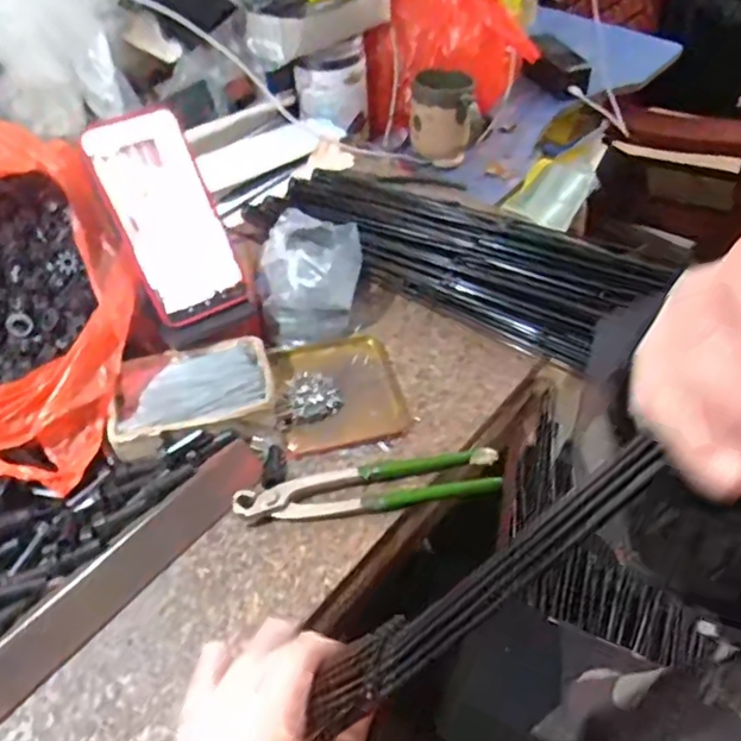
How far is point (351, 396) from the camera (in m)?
0.58
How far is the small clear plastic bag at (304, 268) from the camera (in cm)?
63.8
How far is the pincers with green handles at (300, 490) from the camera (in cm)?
51.8
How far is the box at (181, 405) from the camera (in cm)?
56.0
